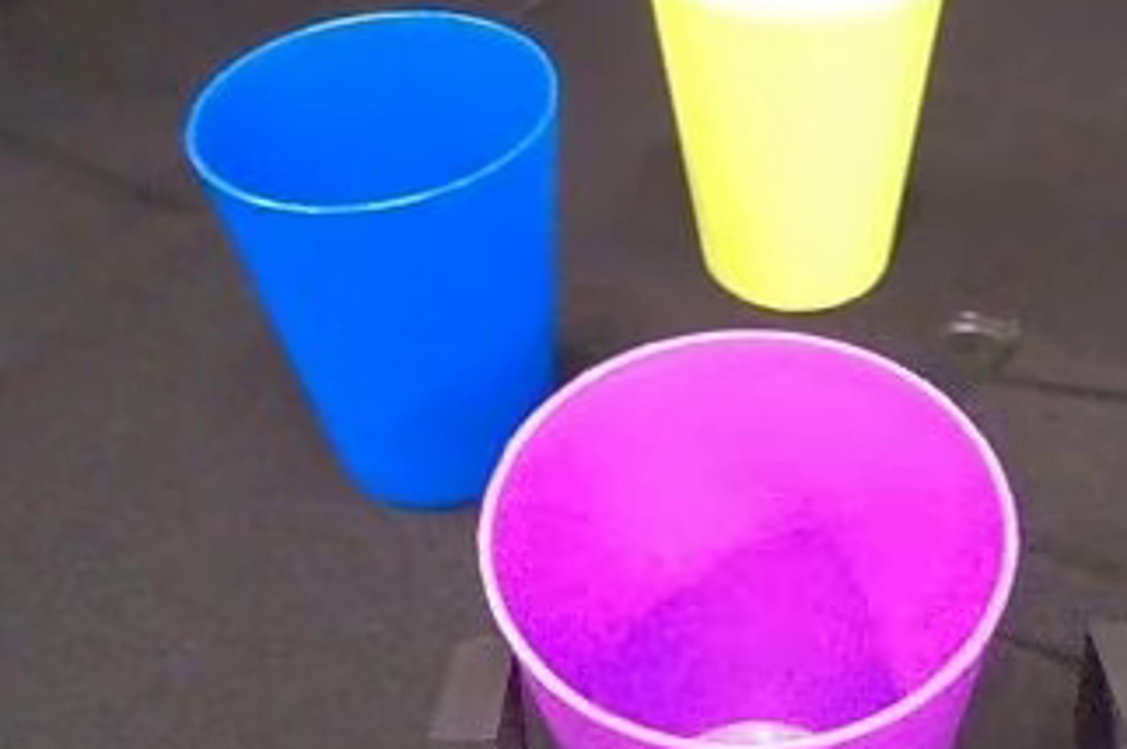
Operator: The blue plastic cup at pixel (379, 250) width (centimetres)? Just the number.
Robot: 5.5
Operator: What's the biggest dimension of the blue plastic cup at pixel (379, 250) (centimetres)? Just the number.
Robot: 9.4
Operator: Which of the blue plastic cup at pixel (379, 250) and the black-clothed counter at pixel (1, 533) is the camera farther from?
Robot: black-clothed counter
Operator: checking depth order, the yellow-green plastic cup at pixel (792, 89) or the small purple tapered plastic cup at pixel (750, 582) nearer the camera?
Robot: small purple tapered plastic cup
